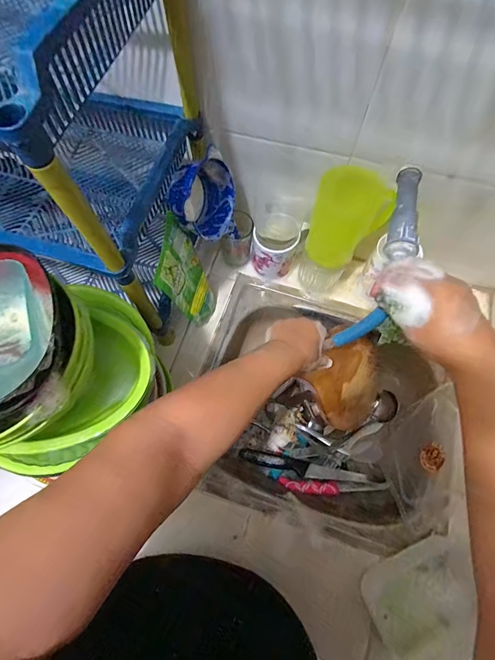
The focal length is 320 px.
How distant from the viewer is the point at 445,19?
11.92 inches

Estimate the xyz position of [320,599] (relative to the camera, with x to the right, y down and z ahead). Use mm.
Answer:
(101, 374, 449)

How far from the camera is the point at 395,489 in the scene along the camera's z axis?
1.828ft

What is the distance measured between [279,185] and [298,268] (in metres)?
0.17

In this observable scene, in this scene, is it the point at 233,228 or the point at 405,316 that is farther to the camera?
the point at 233,228

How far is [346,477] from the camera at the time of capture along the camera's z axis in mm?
587

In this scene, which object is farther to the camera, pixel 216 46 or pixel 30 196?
pixel 30 196

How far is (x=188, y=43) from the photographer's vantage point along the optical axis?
37.1 cm

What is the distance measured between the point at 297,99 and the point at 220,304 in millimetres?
338

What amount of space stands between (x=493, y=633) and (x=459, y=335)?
0.21 metres

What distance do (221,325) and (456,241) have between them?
403 millimetres

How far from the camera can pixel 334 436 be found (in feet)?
2.07

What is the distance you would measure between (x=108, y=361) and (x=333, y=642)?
18.47 inches

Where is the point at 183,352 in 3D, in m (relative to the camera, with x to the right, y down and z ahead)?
(-0.114, 0.039, 0.578)

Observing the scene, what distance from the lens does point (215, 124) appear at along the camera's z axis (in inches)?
18.26

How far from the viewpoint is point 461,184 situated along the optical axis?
449mm

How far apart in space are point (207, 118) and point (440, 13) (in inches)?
11.14

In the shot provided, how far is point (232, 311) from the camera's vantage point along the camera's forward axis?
24.13 inches

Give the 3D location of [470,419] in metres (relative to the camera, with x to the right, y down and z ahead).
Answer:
(0.187, 0.075, 0.270)

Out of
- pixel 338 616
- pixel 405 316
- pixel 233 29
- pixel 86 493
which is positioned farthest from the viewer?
pixel 338 616

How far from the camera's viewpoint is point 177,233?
472mm

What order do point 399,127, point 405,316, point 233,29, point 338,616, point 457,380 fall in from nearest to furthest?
point 457,380 < point 405,316 < point 233,29 < point 399,127 < point 338,616

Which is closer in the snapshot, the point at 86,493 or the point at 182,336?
the point at 86,493
